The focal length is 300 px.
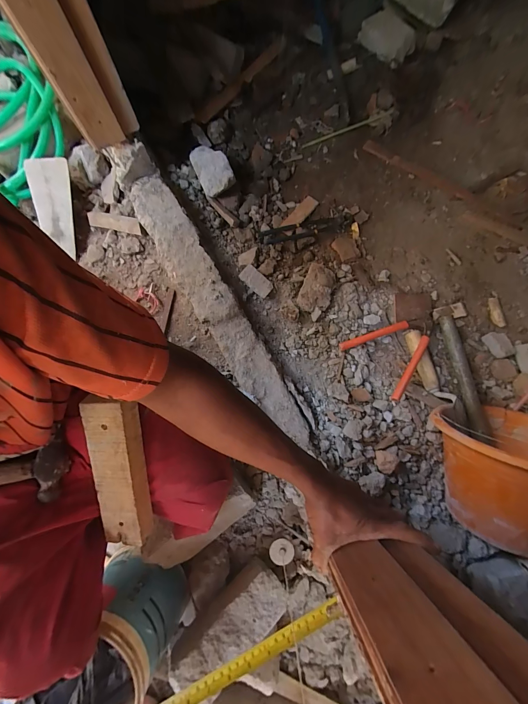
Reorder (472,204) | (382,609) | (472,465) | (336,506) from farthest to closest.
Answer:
(472,204) > (472,465) > (336,506) > (382,609)

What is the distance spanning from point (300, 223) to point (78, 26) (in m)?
0.464

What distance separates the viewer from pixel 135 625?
43.2cm

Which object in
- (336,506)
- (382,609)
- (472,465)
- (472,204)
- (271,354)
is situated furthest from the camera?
(472,204)

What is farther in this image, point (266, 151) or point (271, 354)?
point (266, 151)

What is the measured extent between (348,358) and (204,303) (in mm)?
322

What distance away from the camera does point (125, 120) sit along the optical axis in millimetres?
536

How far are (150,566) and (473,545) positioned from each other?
597mm

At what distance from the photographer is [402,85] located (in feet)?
2.495

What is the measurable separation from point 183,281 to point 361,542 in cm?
53.7

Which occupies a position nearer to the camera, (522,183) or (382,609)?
(382,609)

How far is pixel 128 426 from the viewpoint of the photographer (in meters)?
0.360

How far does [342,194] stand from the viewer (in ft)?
2.384

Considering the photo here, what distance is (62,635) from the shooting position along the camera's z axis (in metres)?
0.333

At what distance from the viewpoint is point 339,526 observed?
14.73 inches

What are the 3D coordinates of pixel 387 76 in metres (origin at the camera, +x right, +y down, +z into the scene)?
(0.319, -0.713, 0.769)

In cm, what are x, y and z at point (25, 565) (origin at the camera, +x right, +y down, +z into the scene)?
(-26.9, 24.1, 33.5)

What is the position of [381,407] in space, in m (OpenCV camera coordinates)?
(0.240, 0.115, 0.607)

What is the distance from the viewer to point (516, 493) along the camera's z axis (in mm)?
419

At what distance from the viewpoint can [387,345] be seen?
0.648 meters

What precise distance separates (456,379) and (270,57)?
96.7 cm

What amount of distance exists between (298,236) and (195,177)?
28.2 centimetres
